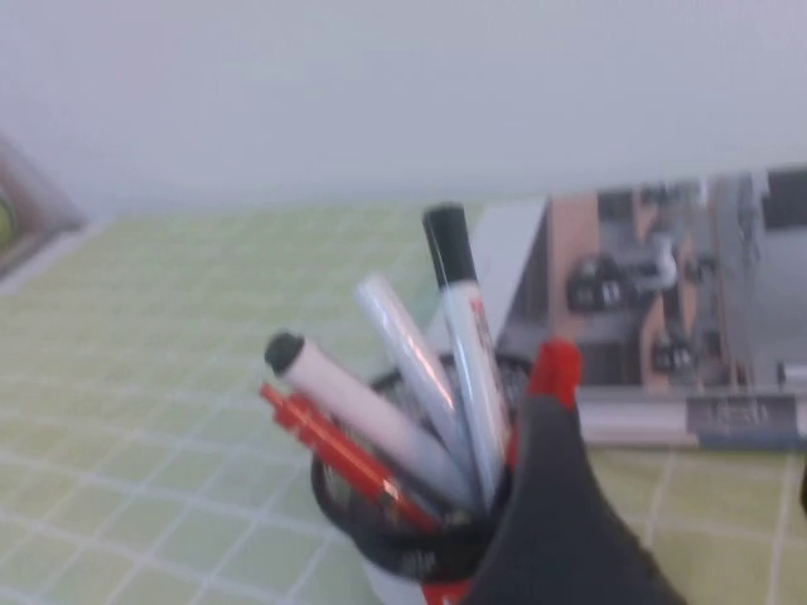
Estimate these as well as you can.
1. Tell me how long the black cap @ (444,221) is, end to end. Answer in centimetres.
approx. 2.8 centimetres
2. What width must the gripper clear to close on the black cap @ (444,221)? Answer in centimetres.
approx. 1.4 centimetres
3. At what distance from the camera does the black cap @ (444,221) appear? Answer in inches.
approx. 10.7 inches
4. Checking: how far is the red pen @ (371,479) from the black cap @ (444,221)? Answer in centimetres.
approx. 9.4 centimetres
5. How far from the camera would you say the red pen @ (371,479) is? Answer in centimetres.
approx. 24.7 centimetres
